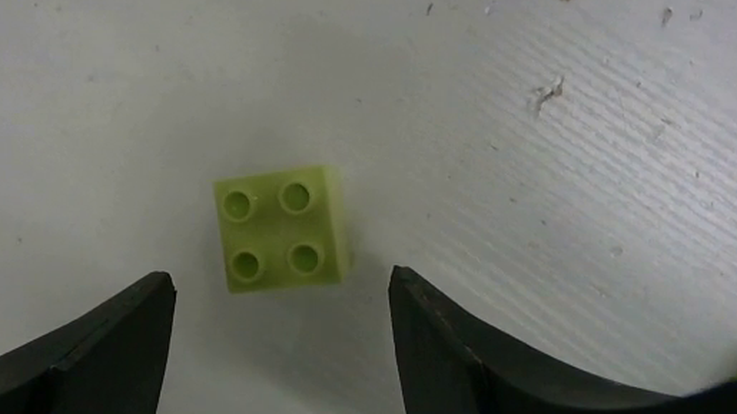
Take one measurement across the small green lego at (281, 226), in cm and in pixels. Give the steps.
Real span ≈ 3.0 cm
Edge pixels: (274, 172), (290, 285)
Span in the image = sqrt((290 - 274)^2 + (285 - 172)^2) = 114 px
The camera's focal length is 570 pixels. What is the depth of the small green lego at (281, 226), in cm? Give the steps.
Distance = focal length * real span / span in the image = 570 * 3.0 / 114 = 15.0 cm
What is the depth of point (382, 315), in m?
0.164
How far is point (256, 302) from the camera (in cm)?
17.2
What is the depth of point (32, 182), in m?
0.187
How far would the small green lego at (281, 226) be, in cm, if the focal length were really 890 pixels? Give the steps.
Distance = focal length * real span / span in the image = 890 * 3.0 / 114 = 23.4 cm
